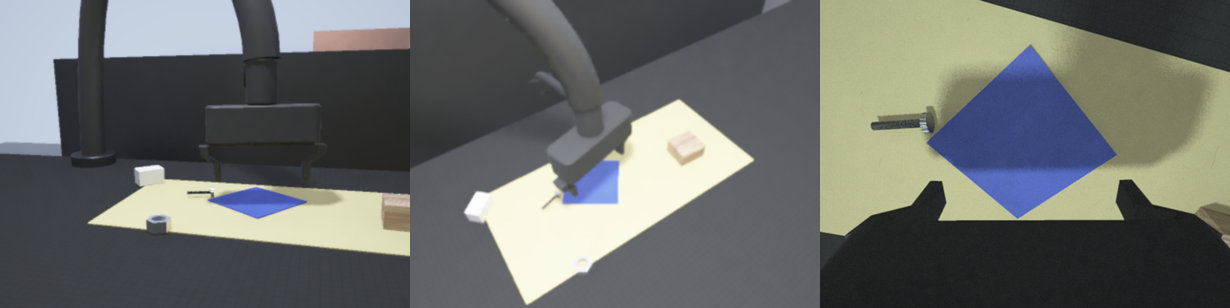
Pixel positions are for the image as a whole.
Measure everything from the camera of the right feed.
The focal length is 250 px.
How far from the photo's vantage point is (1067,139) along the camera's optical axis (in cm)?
17.6

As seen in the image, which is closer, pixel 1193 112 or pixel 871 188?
pixel 1193 112

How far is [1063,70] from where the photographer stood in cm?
15.4

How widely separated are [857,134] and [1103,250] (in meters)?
0.18

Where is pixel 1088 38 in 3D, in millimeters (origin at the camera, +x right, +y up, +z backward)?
(37, 67, -145)

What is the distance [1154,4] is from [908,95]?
15.7 cm

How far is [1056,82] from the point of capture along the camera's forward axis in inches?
6.12

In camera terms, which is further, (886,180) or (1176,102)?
(886,180)

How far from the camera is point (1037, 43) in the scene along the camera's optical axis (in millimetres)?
146

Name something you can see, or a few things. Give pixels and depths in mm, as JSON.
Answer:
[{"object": "bolt", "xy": [923, 123], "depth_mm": 158}, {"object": "tile", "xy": [1022, 137], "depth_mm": 175}]

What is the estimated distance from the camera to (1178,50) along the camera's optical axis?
149mm

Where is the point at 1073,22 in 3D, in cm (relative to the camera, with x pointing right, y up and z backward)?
(2.8, 7.5, -14.2)

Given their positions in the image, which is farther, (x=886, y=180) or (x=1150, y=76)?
(x=886, y=180)

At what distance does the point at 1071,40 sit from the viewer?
145 millimetres

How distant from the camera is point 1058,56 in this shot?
0.15 metres

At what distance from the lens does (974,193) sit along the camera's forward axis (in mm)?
203

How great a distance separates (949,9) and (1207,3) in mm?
144
